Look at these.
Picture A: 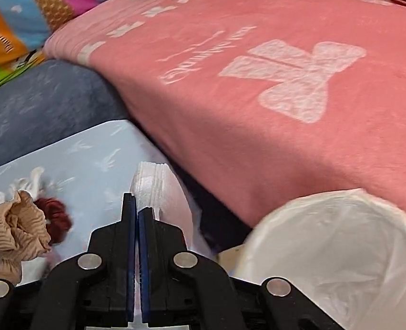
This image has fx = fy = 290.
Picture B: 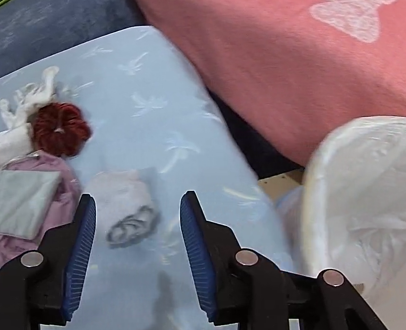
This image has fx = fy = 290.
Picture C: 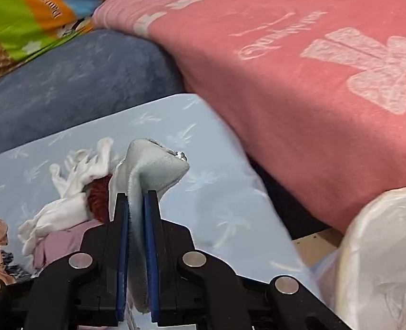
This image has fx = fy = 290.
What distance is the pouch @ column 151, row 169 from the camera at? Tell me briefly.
Somewhere near 5.0 in.
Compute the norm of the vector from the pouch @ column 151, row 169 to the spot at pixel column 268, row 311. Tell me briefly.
Roughly 3.1 in.
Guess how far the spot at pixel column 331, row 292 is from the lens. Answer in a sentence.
I'd say 10.2 in.
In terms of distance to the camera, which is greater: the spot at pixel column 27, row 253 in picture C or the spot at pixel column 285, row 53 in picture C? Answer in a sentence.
The spot at pixel column 285, row 53 in picture C lies farther out.
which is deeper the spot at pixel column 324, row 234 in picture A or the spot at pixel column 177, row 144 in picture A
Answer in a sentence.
My answer is the spot at pixel column 177, row 144 in picture A.
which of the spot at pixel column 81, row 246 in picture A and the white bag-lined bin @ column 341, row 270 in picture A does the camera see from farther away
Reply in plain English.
Looks like the white bag-lined bin @ column 341, row 270 in picture A.
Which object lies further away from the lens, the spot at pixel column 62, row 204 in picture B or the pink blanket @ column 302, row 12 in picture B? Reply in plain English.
Looks like the pink blanket @ column 302, row 12 in picture B.
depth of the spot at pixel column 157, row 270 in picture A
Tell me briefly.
About 3.3 in.
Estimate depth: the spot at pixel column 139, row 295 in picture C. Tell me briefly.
Roughly 4.7 in.
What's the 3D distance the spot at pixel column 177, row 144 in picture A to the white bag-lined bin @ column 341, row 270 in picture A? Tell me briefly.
About 16.4 in, straight-line.
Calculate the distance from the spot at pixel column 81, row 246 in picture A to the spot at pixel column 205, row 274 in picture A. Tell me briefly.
Estimated: 13.2 in.
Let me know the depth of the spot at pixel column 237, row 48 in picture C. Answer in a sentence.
I'd say 20.6 in.
